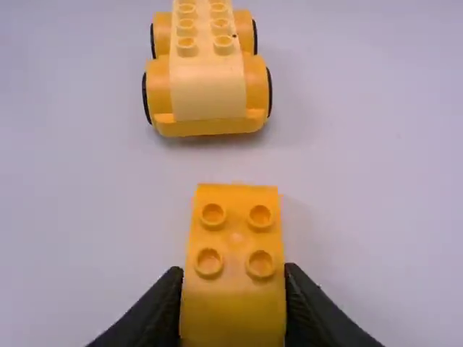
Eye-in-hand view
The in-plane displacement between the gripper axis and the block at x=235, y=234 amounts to 0.0 inches to the right and 0.7 inches up.
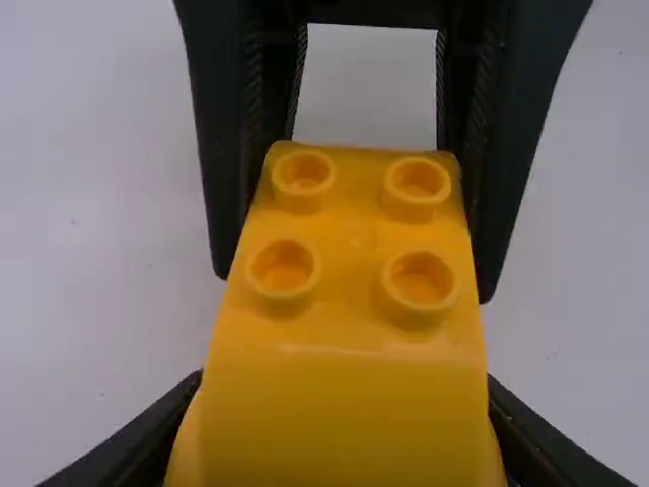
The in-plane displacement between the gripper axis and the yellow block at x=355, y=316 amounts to 0.1 inches to the right and 1.6 inches up.
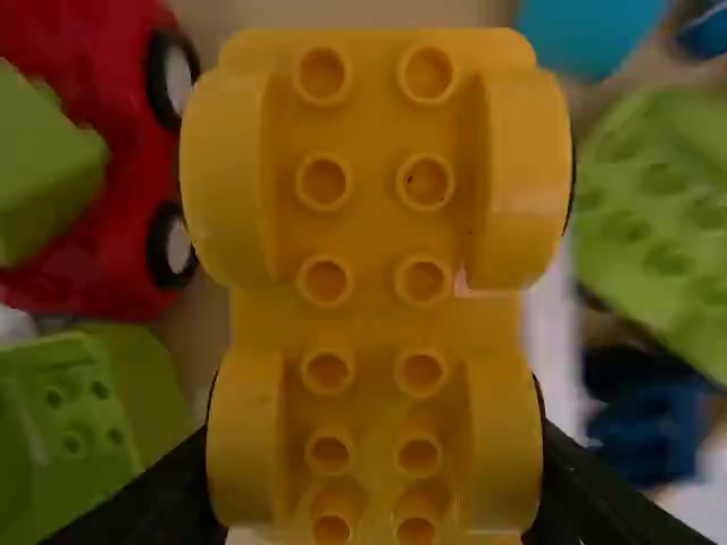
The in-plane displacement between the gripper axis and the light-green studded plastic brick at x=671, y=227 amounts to 3.1 inches to the right and 1.3 inches up.
